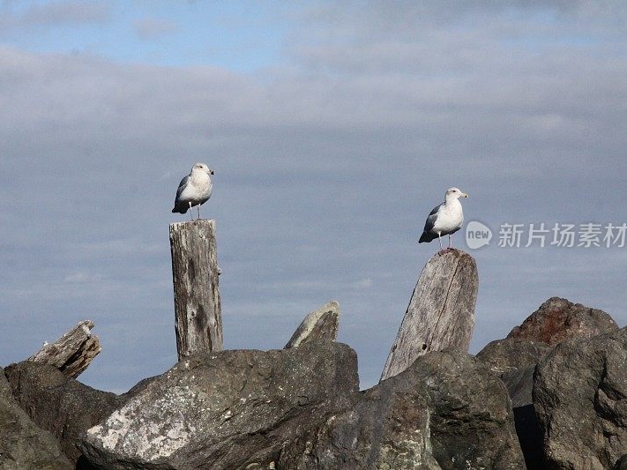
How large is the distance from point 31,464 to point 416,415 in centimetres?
489

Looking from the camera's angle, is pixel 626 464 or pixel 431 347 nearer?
pixel 626 464

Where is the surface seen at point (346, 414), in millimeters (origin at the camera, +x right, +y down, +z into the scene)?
(360, 1974, 10908)

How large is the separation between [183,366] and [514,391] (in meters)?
4.66

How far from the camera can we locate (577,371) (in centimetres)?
1141

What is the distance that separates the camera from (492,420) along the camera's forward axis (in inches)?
445

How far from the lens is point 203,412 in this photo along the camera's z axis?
36.3 ft

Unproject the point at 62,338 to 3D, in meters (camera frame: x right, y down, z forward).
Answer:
(-3.96, 1.62, 15.55)

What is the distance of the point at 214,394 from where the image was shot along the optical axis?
1111 centimetres

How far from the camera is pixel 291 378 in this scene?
11.6m

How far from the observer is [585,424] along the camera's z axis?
37.3ft

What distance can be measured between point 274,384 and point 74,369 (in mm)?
5494

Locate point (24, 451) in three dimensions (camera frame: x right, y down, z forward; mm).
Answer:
(-3582, 2687, 12233)

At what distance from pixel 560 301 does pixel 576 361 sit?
5.53 meters

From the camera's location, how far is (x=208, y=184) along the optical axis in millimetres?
18912

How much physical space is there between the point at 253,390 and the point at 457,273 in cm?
481

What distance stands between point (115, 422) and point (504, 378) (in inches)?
221

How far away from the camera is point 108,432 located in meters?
11.2

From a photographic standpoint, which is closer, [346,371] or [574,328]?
[346,371]

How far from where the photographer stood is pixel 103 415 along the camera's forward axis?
1316 centimetres

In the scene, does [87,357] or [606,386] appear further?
[87,357]
